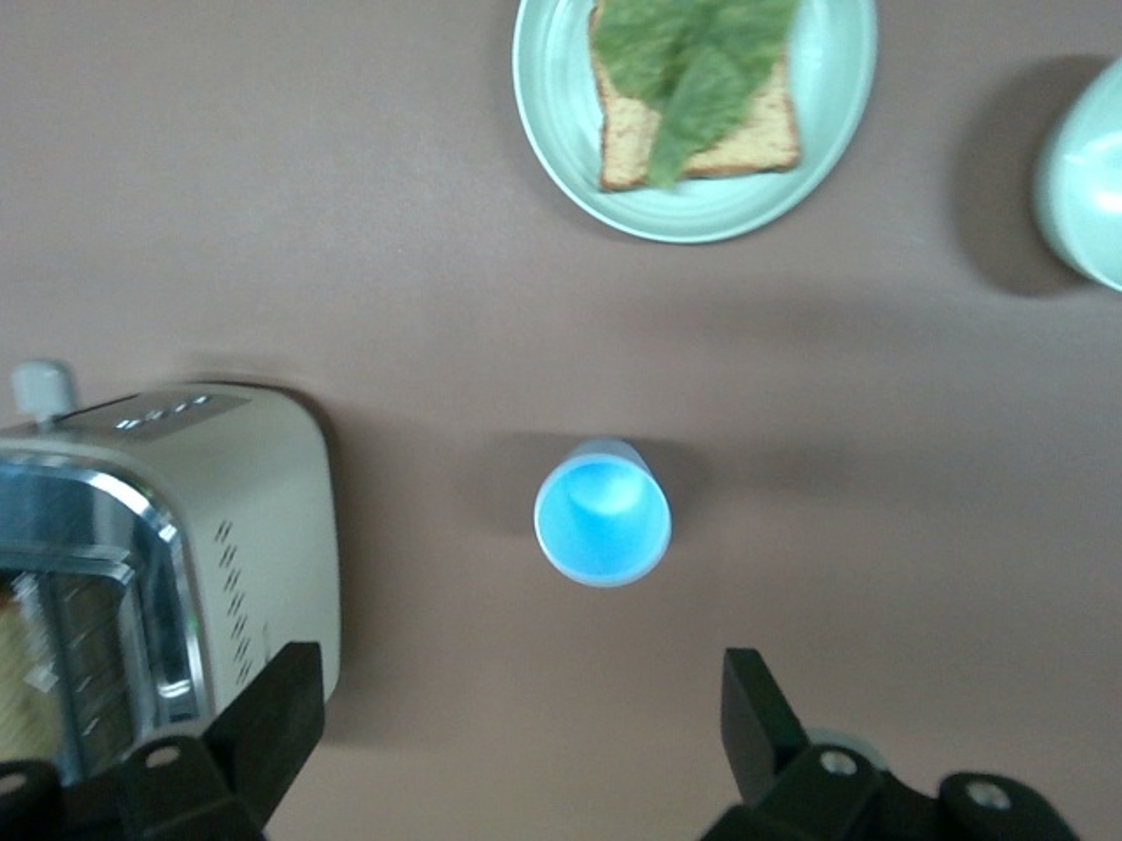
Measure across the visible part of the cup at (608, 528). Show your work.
True size ≈ 8.1 cm
Opposite edges: (563, 460), (640, 577)
Size in pixels = √((640 - 563)² + (577 - 460)²) = 140 px
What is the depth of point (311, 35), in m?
0.411
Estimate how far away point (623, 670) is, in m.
0.502
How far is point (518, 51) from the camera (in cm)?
38.4
